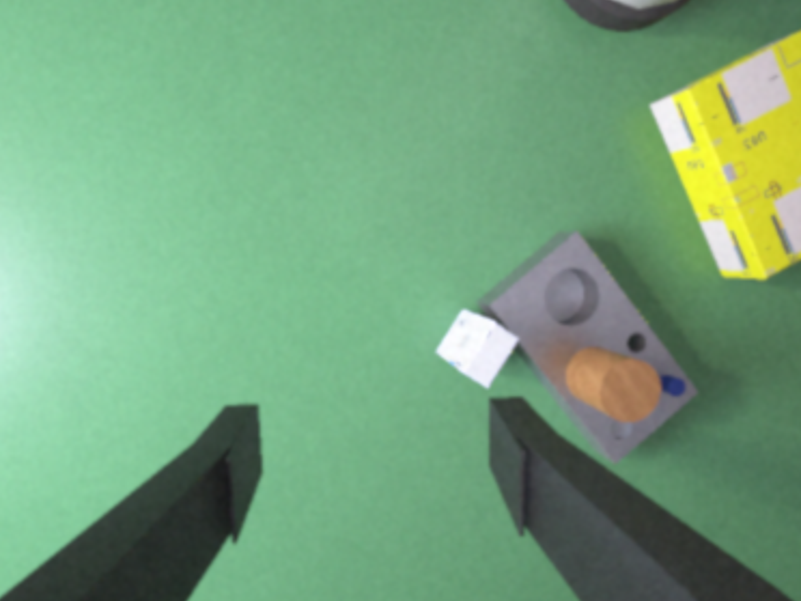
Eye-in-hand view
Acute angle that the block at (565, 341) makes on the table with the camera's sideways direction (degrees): 51
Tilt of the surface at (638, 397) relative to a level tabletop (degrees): 0
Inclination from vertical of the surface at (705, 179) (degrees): 0
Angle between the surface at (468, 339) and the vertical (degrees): 1
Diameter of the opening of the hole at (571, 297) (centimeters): 3.1
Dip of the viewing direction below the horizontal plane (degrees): 79
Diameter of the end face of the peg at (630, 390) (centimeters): 3.1
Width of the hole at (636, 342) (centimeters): 1.1
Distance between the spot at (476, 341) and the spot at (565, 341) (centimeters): 6.3
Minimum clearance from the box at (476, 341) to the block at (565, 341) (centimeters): 0.4
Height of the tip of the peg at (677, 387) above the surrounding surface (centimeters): 1.0
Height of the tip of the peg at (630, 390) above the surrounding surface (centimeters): 3.6
